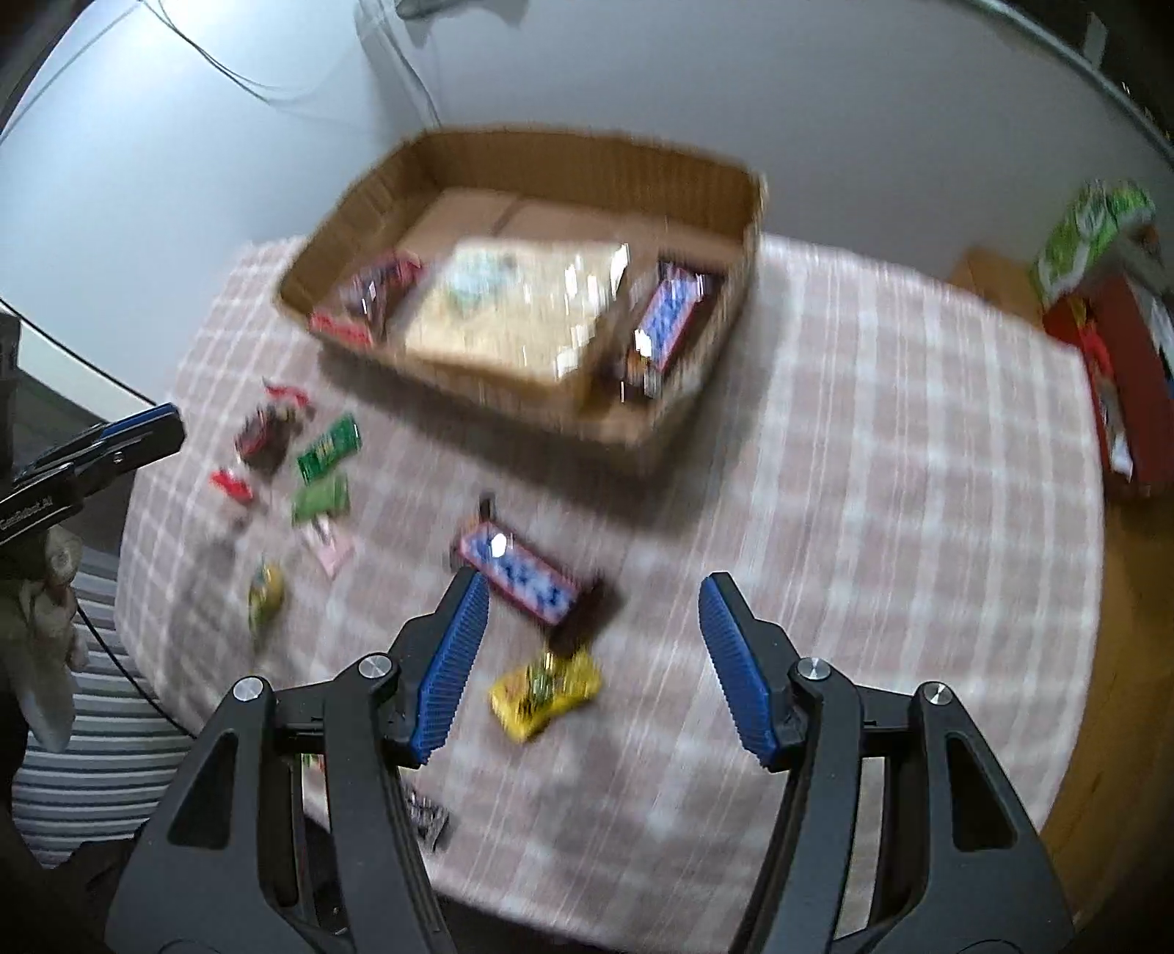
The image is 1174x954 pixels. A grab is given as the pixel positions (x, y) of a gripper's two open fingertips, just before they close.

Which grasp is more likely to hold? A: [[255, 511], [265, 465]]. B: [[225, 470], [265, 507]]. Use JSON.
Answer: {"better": "B", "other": "blocked"}

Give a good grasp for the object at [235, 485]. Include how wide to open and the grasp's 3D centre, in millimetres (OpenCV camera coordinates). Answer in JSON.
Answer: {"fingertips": [[232, 507], [246, 466]], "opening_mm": 30, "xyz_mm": [-240, 16, 242]}

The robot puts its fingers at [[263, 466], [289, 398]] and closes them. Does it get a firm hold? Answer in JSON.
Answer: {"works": false, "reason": "too_narrow"}

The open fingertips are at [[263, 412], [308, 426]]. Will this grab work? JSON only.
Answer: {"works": true}

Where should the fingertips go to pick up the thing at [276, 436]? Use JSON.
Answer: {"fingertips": [[262, 404], [307, 423]]}

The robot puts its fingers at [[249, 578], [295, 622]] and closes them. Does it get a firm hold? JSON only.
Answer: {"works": true}

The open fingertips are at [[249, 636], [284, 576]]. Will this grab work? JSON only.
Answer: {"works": false, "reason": "slips"}

